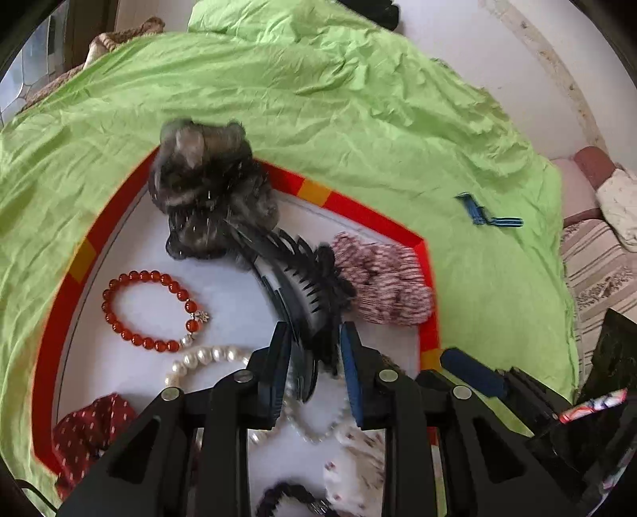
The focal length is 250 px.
Depth reading at the red-rimmed tray at (380, 219)? Answer in cm.
22.0 cm.

Distance of the spot at pixel (159, 289) from the lens? Answer in cm.
13.1 cm.

Estimate the real-world distance between the spot at pixel (132, 223) and the red-rimmed tray at (380, 219). Answer in cm.
20.9 cm.

Which of the spot at pixel (490, 96) and the spot at pixel (225, 310) is the camera farther from?
The spot at pixel (490, 96).

Taking depth into account, what's the distance between the spot at pixel (359, 121) and the dark fluffy flower at (207, 191)? Answer in cm.
32.7 cm.

Which one is deeper in the image, the spot at pixel (359, 121) or the dark fluffy flower at (207, 191)?
The spot at pixel (359, 121).

Would you say the spot at pixel (258, 318) lies more than 6 cm from where the camera is? Write 1 for yes and 0 for no.
1

Is it the spot at pixel (132, 223) or the spot at pixel (316, 184) that's farther from the camera?
The spot at pixel (316, 184).

